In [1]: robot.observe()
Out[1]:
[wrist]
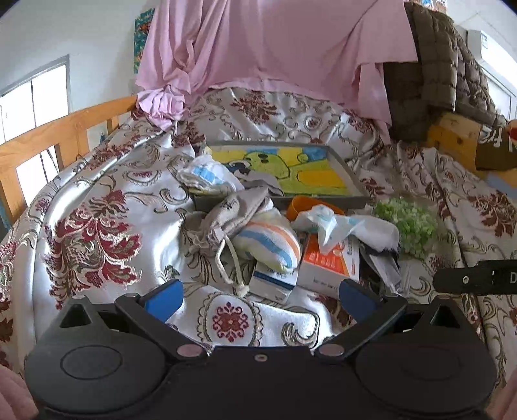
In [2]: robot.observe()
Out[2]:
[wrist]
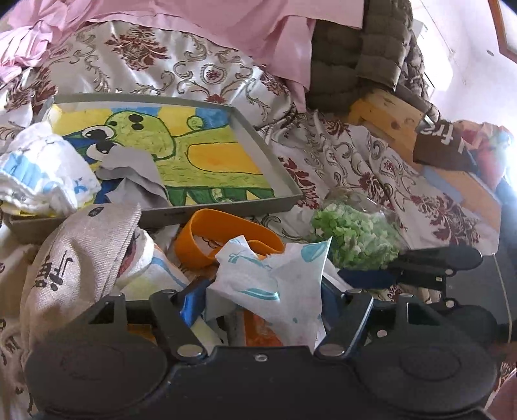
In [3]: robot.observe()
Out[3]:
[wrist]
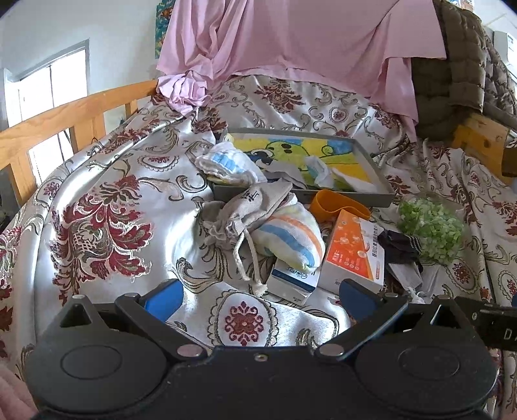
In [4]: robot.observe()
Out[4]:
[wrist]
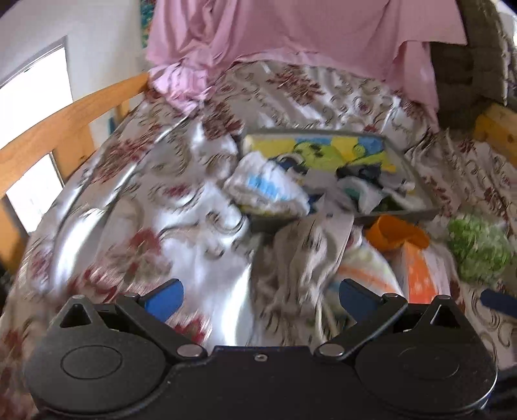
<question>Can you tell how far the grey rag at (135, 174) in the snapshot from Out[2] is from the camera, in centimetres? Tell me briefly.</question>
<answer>I'd say 23.5 cm.</answer>
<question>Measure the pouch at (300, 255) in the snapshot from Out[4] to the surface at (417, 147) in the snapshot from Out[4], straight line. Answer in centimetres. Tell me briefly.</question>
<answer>Somewhere around 55.6 cm.</answer>
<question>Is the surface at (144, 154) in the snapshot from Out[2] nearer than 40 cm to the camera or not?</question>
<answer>Yes</answer>
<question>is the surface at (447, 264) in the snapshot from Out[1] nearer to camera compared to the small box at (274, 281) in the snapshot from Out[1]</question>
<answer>No</answer>
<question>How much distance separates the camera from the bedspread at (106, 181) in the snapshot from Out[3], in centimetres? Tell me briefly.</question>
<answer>About 28.4 cm.</answer>
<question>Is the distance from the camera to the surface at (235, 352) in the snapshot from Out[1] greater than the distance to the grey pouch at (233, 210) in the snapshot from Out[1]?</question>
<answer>No</answer>
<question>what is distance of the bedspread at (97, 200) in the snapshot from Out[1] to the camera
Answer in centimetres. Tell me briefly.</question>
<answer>It's roughly 28.6 cm from the lens.</answer>
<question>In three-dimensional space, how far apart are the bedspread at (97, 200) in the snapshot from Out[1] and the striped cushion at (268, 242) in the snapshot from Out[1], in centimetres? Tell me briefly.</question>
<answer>Close to 24.7 cm.</answer>
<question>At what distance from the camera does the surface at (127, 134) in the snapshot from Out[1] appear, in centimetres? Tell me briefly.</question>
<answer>56.1 cm.</answer>
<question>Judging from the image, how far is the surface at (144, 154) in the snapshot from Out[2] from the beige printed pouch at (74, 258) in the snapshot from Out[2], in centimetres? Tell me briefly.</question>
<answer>I get 19.5 cm.</answer>
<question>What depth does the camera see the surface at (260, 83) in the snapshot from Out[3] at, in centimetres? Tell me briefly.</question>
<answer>About 71.1 cm from the camera.</answer>
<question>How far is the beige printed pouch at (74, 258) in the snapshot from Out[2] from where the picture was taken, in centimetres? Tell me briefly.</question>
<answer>I'd say 10.7 cm.</answer>
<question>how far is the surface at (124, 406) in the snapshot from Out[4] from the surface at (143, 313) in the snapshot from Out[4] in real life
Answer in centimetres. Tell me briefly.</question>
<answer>About 4.6 cm, straight-line.</answer>
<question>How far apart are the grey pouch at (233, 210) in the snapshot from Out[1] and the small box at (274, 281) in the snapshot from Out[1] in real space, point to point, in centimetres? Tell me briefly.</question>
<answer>About 12.0 cm apart.</answer>
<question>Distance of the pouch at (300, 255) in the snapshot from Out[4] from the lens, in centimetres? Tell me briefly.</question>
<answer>Roughly 23.8 cm.</answer>
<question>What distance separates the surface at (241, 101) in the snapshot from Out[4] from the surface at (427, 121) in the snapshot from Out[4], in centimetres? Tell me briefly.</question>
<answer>The distance is about 58.3 cm.</answer>
